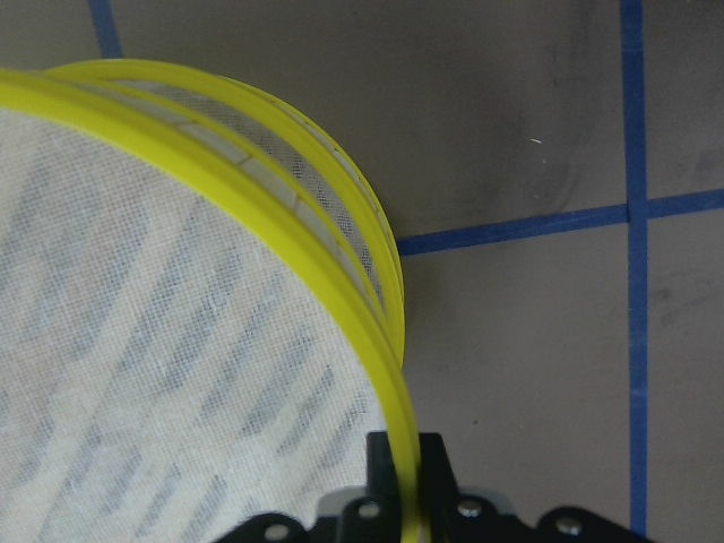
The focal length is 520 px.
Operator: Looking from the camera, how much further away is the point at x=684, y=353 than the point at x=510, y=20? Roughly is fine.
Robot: 45 millimetres
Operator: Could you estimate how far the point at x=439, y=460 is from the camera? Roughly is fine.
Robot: 138 millimetres
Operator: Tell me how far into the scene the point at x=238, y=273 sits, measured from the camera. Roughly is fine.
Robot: 145 millimetres
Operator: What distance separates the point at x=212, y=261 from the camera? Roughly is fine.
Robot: 144 millimetres
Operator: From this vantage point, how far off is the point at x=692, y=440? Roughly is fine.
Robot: 299 millimetres
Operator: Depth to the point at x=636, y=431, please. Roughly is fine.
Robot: 298 millimetres
